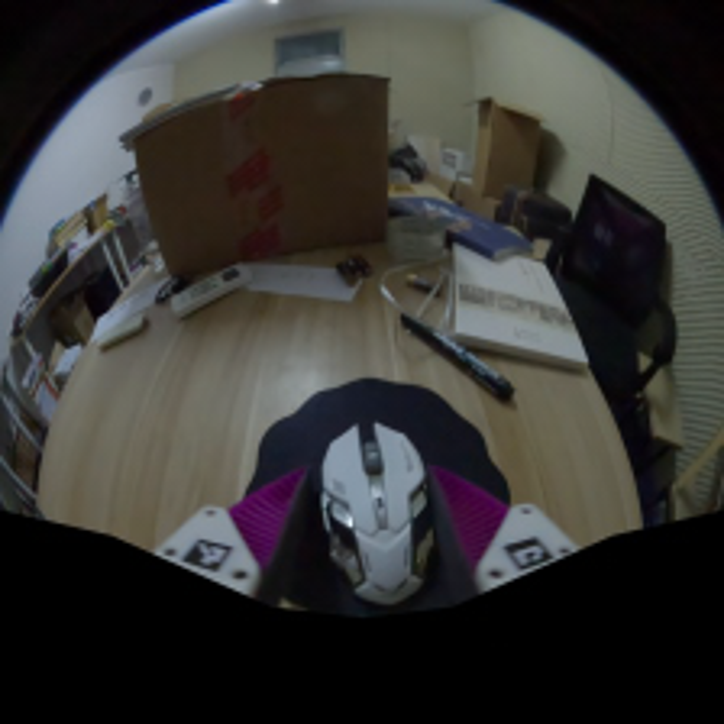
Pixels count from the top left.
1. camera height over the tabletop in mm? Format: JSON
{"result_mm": 207}
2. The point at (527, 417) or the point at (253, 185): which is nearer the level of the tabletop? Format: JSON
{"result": "point at (527, 417)"}
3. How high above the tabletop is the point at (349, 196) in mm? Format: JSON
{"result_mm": 92}
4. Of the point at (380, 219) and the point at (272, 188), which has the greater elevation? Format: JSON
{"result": "point at (272, 188)"}
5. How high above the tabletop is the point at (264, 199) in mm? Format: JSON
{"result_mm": 109}
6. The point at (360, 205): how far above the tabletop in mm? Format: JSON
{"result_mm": 75}
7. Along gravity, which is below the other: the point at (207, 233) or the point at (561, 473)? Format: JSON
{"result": "point at (561, 473)"}
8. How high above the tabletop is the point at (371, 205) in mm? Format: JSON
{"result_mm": 73}
